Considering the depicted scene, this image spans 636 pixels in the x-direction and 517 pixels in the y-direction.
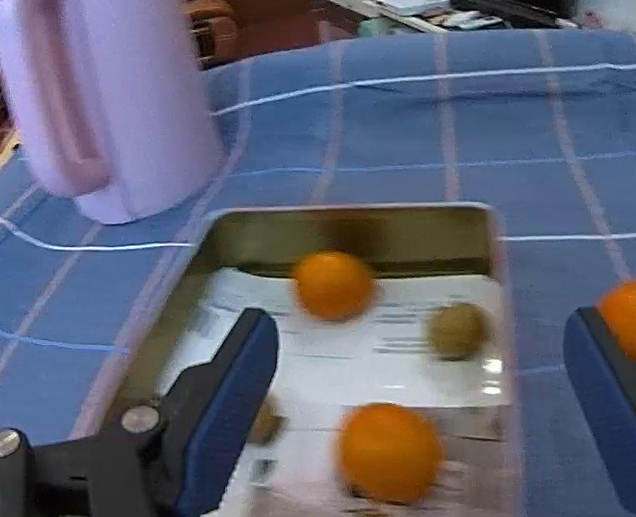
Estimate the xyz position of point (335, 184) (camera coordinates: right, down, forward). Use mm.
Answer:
(12, -52, 353)

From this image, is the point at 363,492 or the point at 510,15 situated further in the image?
the point at 510,15

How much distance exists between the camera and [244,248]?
11.06 inches

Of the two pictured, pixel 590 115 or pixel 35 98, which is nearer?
pixel 35 98

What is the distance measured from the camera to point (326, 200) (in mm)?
339

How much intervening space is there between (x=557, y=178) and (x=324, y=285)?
18.2cm

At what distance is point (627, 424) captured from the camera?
70 mm

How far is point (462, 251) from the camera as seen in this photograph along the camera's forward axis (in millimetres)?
249

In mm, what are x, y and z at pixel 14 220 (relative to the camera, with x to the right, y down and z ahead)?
(-250, -20, 361)

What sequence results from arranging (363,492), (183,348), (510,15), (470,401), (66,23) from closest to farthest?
(363,492), (470,401), (183,348), (66,23), (510,15)

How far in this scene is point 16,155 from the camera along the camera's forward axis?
0.447 metres

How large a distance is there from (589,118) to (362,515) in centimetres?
32.4

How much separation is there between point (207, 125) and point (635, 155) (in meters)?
0.330

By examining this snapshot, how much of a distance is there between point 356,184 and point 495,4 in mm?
1668

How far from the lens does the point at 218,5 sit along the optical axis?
2.951 metres

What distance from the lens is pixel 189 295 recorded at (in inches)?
9.75

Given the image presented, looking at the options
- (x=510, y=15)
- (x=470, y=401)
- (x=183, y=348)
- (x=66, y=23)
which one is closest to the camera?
(x=470, y=401)

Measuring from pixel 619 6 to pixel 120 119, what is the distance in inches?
61.55

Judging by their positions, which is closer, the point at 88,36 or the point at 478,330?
the point at 478,330

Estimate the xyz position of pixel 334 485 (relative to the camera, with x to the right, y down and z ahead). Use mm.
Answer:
(3, 89, 185)

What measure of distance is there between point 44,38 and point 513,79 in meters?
0.342

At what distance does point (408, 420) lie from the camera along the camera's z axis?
169mm

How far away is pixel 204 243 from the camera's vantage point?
256 millimetres
